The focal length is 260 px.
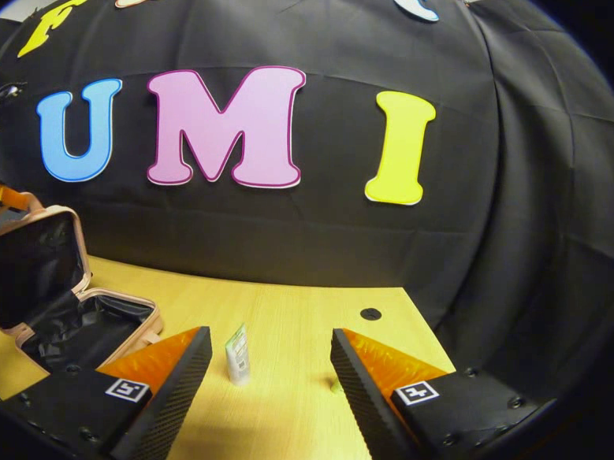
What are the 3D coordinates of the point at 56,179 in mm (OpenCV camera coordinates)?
(-719, -165, 446)

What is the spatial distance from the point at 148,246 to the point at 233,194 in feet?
1.052

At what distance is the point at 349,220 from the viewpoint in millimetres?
601

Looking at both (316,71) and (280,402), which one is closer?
(280,402)

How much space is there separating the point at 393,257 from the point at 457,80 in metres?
0.598

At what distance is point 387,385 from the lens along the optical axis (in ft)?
0.272

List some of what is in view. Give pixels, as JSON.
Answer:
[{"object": "lid", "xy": [23, 265]}, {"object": "yellow wooden table", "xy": [283, 419]}, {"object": "small peach-pink hard-shell suitcase", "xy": [58, 288]}]

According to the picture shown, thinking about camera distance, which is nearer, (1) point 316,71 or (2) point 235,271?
(1) point 316,71

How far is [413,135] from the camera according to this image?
1.733 ft

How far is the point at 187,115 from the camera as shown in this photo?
45.0 centimetres

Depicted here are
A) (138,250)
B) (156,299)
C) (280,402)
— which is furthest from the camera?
(138,250)

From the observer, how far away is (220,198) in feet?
1.802

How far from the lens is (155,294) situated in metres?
0.571

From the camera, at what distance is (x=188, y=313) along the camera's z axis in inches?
20.74

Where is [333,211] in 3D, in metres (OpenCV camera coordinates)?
(0.063, -0.048, 0.587)

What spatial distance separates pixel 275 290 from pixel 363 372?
0.597 meters

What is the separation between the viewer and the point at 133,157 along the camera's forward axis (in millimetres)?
474

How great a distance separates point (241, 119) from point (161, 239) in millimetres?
412
